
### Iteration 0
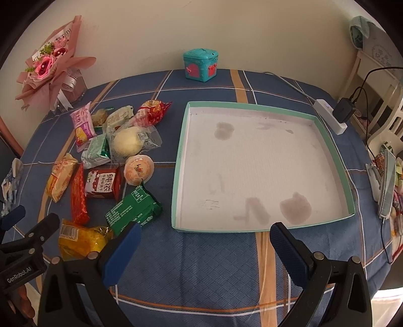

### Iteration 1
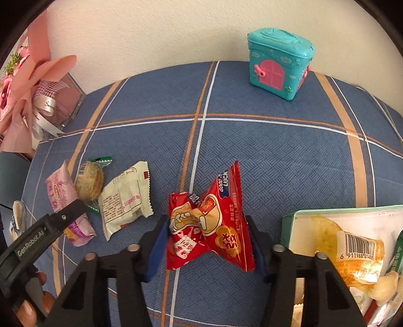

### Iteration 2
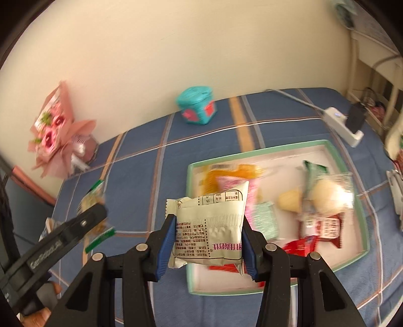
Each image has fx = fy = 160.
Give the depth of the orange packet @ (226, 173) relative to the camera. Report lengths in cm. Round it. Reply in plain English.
The distance between the lens and the orange packet @ (226, 173) is 24 centimetres.
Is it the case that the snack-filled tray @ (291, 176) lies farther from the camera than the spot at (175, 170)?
No.
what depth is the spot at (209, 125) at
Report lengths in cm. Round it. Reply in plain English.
The distance from the camera to the spot at (209, 125) is 38 centimetres.
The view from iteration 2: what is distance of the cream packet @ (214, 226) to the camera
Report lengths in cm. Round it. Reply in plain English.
The cream packet @ (214, 226) is at a depth of 10 centimetres.
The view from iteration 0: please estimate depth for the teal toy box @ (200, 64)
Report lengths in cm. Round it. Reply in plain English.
The teal toy box @ (200, 64) lies at roughly 32 centimetres from the camera.
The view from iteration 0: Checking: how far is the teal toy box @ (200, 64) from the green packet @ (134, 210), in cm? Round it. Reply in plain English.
The segment joining the teal toy box @ (200, 64) and the green packet @ (134, 210) has a length of 36 centimetres.
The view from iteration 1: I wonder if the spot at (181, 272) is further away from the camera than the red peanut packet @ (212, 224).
Yes.
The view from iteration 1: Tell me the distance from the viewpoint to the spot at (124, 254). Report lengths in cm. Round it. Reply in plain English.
The spot at (124, 254) sits 7 centimetres from the camera.
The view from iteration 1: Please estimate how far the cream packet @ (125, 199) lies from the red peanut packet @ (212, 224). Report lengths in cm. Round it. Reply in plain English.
Between the cream packet @ (125, 199) and the red peanut packet @ (212, 224), the distance is 9 centimetres.
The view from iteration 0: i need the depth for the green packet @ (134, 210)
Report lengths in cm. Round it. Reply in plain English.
The distance from the camera to the green packet @ (134, 210) comes out to 18 centimetres.
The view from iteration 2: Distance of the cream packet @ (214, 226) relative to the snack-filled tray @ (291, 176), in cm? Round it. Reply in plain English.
Between the snack-filled tray @ (291, 176) and the cream packet @ (214, 226), the distance is 22 centimetres.
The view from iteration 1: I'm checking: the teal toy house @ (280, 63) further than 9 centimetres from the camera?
Yes.
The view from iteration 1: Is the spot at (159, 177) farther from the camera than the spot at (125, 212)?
Yes.
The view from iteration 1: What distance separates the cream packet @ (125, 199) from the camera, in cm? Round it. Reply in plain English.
Along the camera's viewing axis, the cream packet @ (125, 199) is 14 centimetres out.
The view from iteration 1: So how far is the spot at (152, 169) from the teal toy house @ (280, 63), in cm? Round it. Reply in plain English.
The straight-line distance between the spot at (152, 169) and the teal toy house @ (280, 63) is 19 centimetres.
